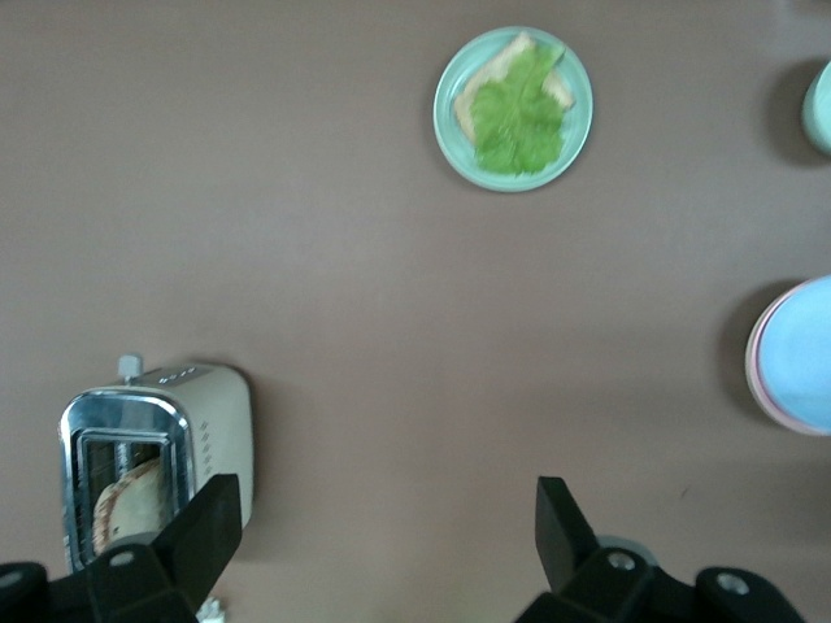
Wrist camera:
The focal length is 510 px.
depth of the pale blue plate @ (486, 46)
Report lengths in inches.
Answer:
24.9 in
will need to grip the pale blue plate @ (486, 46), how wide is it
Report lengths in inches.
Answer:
7.9 in
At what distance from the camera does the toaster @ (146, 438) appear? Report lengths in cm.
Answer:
54.1 cm
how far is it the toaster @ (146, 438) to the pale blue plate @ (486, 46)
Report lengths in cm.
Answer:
61.4 cm
